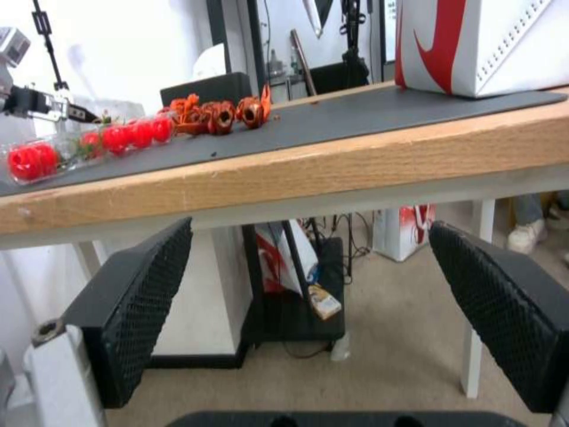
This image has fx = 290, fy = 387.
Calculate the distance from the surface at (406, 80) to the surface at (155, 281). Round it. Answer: 43cm
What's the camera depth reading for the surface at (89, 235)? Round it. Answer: 26cm
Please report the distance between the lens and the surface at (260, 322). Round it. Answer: 123cm
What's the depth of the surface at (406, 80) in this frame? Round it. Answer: 42cm
